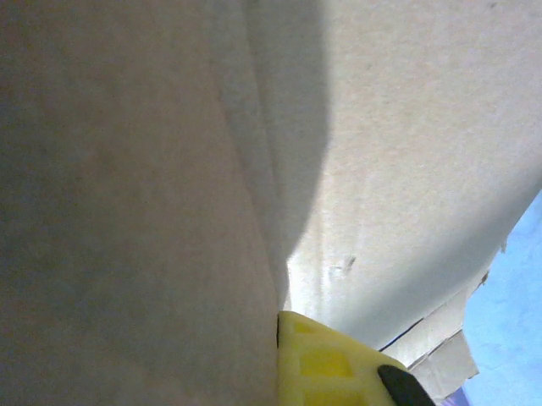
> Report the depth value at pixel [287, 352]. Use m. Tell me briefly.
Seen from the camera, pixel [287, 352] lies at a depth of 0.068 m.
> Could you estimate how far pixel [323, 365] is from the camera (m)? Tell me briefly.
The range from the camera to pixel [323, 365] is 0.069 m.
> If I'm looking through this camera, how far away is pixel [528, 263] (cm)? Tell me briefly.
The camera sees pixel [528, 263] at a depth of 39.5 cm.
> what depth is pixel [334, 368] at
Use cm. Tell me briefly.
Seen from the camera, pixel [334, 368] lies at a depth of 6.7 cm.
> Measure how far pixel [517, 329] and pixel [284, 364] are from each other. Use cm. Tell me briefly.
The estimated distance from pixel [284, 364] to pixel [517, 329] is 49.3 cm.
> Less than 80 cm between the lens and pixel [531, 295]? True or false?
true
